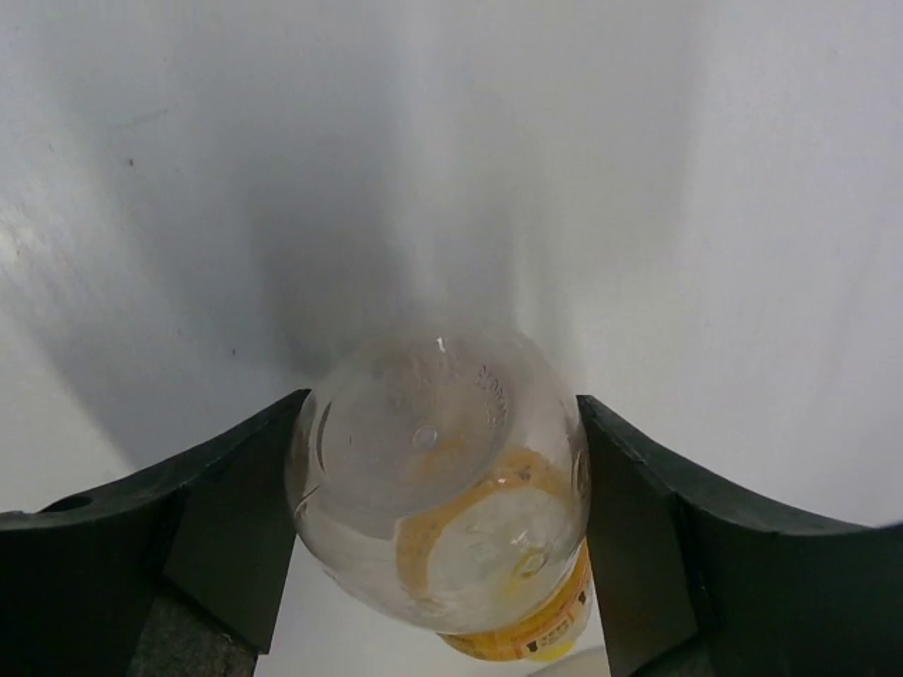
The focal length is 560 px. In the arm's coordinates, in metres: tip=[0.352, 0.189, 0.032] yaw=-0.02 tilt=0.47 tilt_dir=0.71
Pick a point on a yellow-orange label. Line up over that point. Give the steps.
Yellow-orange label: at (525, 636)
Going straight down, the gripper lands at: (442, 405)
Gap right in the picture ≈ 0.008 m
Gap up in the picture ≈ -0.050 m
Picture right, in the arm's axes = (cos(yaw), sin(yaw)) = (cos(-0.02), sin(-0.02)) = (1.000, -0.020)
Picture up, in the arm's axes = (-sin(yaw), cos(yaw)) = (0.020, 1.000)
Move = gap right × picture right + gap up × picture up = 0.008 × (1.000, -0.020) + (-0.050) × (0.020, 1.000) = (0.007, -0.050) m
Target = tip + move = (0.352, 0.189) + (0.007, -0.050) = (0.359, 0.139) m
Distance to move = √(0.007² + (-0.050)²) = 0.050 m
Lined up to begin with (within 0.02 m)? 0.050 ≥ 0.02, so no
